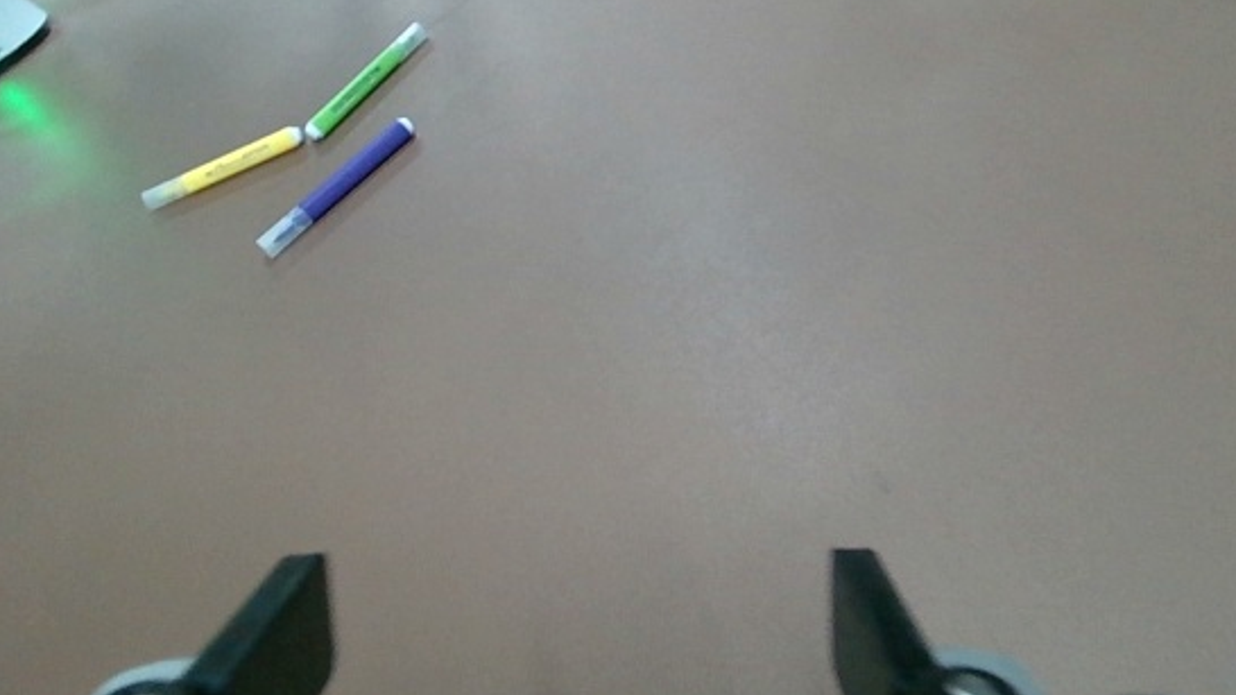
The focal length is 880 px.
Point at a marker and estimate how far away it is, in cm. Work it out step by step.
Location: (329, 193)
Endpoints: (262, 250), (410, 124)
Size in the image = √((410 - 262)² + (250 - 124)²) = 194 px
True size ≈ 13.0 cm
Distance from the camera = focal length × true size / size in the image = 880 × 13.0 / 194 = 59.0 cm
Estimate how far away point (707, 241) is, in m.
0.46
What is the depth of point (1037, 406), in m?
0.34
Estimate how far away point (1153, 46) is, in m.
0.45
